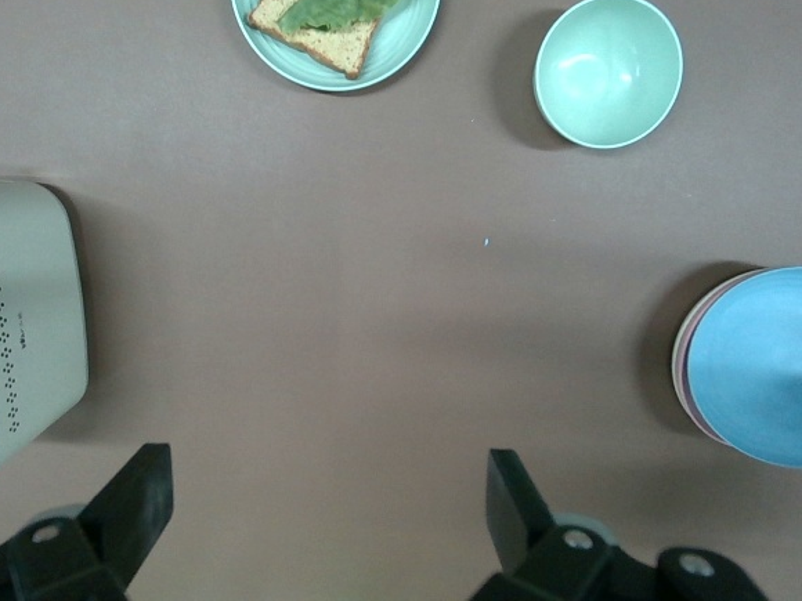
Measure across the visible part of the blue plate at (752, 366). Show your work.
True span ≈ 18.3 cm
Edge pixels: (744, 281), (744, 452)
Span in the image = 452 - 281 = 171 px
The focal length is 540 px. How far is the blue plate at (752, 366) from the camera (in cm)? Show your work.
Depth = focal length × true span / span in the image = 540 × 18.3 / 171 = 57.8 cm
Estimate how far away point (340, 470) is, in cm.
61.2
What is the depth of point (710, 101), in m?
0.540
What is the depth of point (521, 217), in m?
0.561
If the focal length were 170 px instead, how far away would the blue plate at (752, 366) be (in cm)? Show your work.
Depth = focal length × true span / span in the image = 170 × 18.3 / 171 = 18.2 cm
